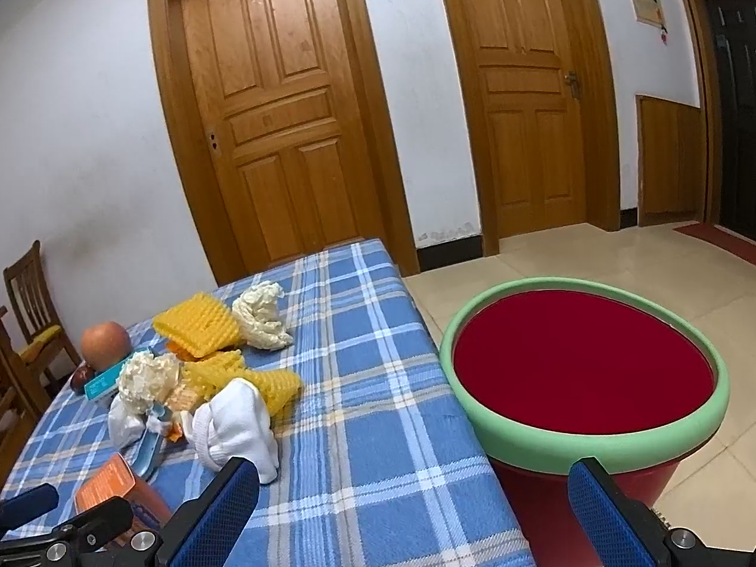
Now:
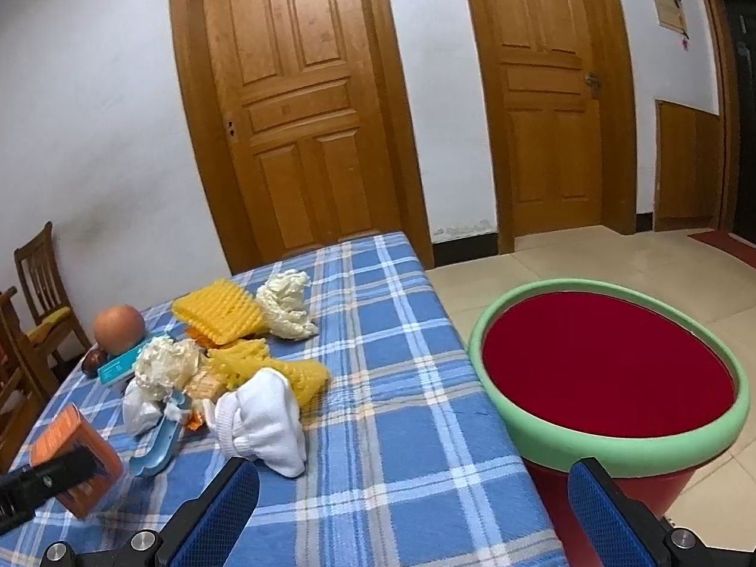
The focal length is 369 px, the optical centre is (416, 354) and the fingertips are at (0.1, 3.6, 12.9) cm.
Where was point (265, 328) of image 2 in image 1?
[242, 340]
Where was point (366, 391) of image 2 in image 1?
[337, 397]
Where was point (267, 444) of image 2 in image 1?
[239, 452]
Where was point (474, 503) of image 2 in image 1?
[439, 505]
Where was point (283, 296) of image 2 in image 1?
[257, 308]
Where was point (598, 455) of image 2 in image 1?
[588, 454]
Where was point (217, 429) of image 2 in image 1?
[194, 439]
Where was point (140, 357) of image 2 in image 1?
[123, 372]
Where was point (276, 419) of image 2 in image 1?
[247, 428]
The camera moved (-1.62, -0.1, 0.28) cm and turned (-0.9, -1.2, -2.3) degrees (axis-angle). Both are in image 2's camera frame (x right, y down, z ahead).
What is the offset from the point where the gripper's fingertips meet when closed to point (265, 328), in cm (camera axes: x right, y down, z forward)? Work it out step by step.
In image 1: (242, 340)
Lens distortion: too large to triangulate
Depth ~ 33.1 cm
Right of the camera ~ -14.5 cm
Down from the camera ~ -2.5 cm
Offset = (right, down, depth) - fingertips = (-14.5, -2.5, 33.1) - (0.1, 3.6, 12.9) = (-14.6, -6.1, 20.2) cm
Between the fingers? no
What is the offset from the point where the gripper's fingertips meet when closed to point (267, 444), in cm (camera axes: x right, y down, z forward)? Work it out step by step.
In image 1: (239, 452)
Lens distortion: too large to triangulate
Depth ~ 18.5 cm
Right of the camera ~ -8.1 cm
Down from the camera ~ 4.9 cm
Offset = (right, down, depth) - fingertips = (-8.1, 4.9, 18.5) - (0.1, 3.6, 12.9) = (-8.2, 1.3, 5.6) cm
Between the fingers? no
